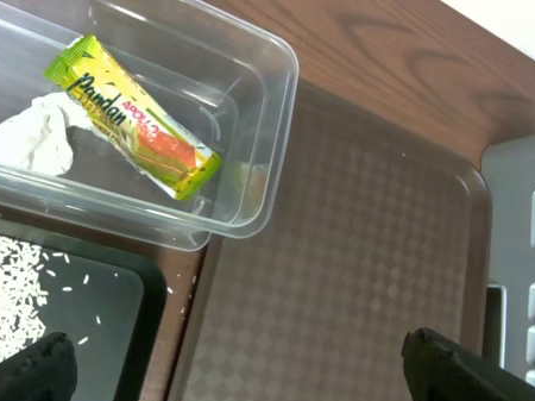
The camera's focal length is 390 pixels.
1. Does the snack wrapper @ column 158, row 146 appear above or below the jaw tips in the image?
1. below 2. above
2
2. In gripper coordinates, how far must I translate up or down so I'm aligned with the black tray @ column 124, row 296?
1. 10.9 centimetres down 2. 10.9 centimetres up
1
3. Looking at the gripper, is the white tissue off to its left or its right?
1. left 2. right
1
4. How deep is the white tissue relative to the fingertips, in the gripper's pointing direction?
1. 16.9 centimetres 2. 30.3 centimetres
1
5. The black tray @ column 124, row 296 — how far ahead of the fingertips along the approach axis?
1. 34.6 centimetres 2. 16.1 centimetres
2
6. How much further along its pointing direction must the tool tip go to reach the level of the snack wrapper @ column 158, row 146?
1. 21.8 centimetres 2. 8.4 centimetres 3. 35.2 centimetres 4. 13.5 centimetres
1
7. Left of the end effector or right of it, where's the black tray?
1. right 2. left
2
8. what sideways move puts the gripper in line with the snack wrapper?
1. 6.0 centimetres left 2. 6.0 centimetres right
1
